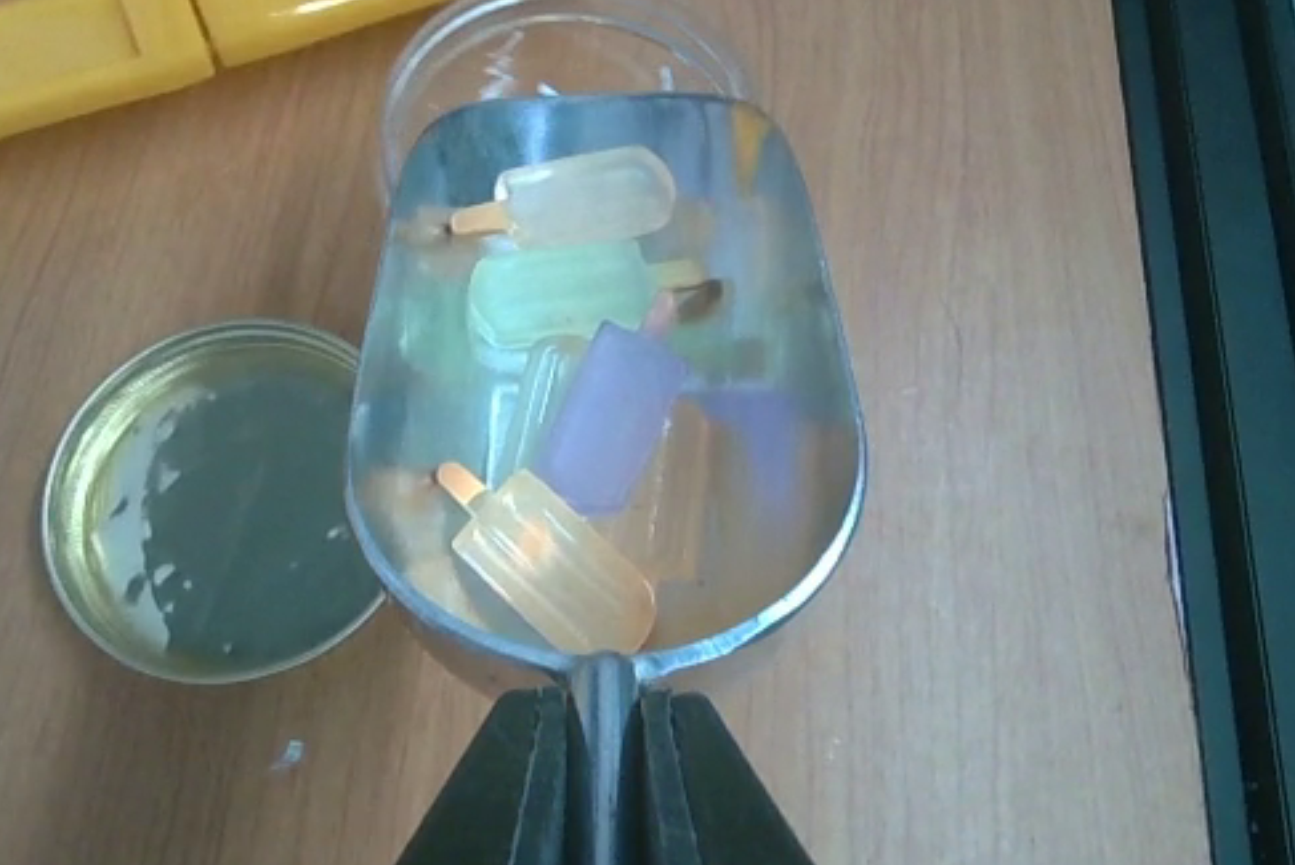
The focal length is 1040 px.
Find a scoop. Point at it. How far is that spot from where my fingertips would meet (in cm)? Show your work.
Where the fingertips would meet: at (606, 758), depth ≈ 9.5 cm
Scoop: at (690, 517), depth ≈ 11.7 cm
Forward = object depth - fingertip depth = 11.7 - 9.5 = 2.2 cm
Right of the fingertips ≈ 0.9 cm
Down from the fingertips ≈ -1.9 cm
Distance = √(forward² + right² + down²) = √(2.2² + 0.9² + (-1.9)²) = 3.0 cm
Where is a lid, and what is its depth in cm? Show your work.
Position in the image: (198, 544)
Edge pixels: (186, 333), (225, 682)
Size in the image = √((225 - 186)² + (682 - 333)²) = 351 px
Real size ≈ 8.5 cm
Depth = focal length × real size / size in the image = 1040 × 8.5 / 351 = 25.2 cm
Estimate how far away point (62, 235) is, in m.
0.270
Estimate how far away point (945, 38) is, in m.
0.310
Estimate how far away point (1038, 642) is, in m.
0.244
